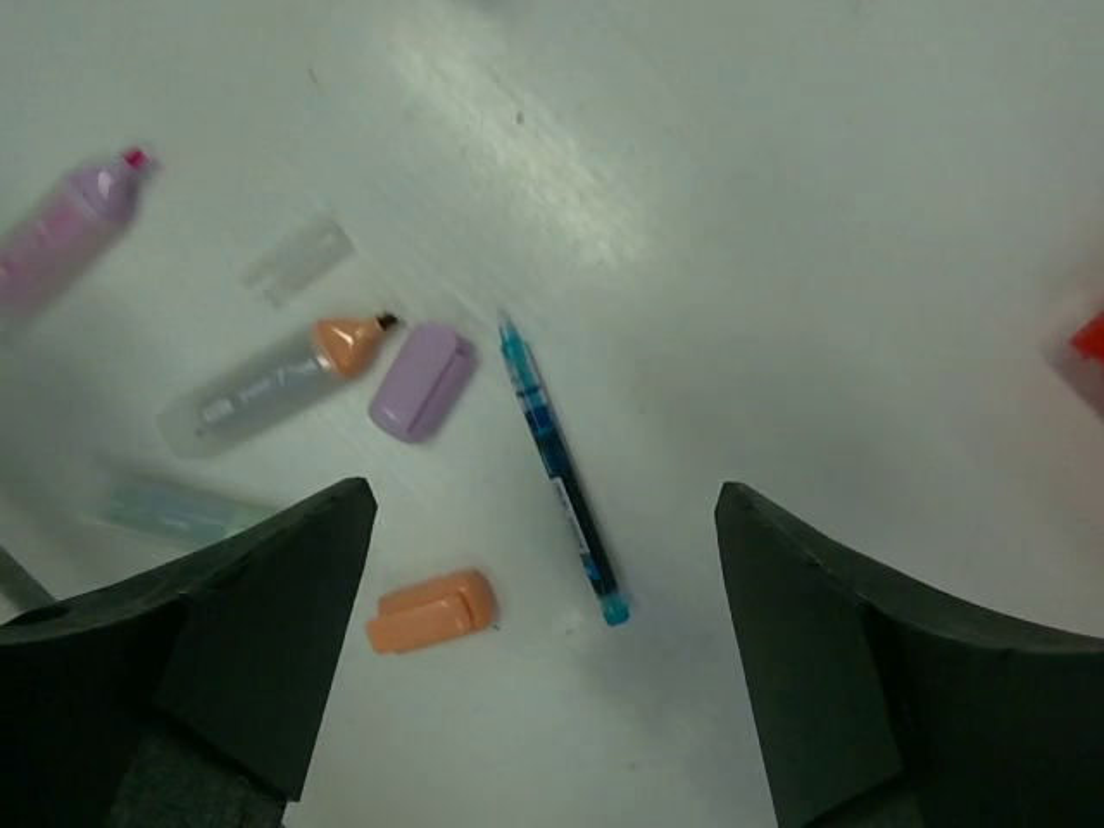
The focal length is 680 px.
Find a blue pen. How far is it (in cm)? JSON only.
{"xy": [561, 471], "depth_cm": 24.4}
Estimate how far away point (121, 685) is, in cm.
6.8
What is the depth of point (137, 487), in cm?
27.3
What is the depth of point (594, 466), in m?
0.247
